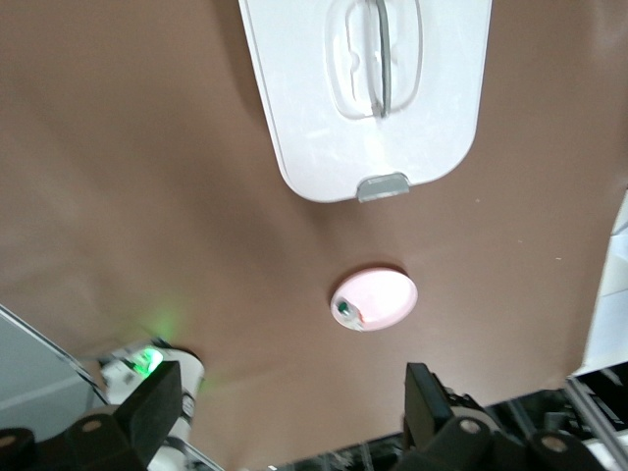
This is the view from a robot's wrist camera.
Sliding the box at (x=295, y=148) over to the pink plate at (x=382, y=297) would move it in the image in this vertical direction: down.
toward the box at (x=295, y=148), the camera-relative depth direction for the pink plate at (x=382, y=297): closer
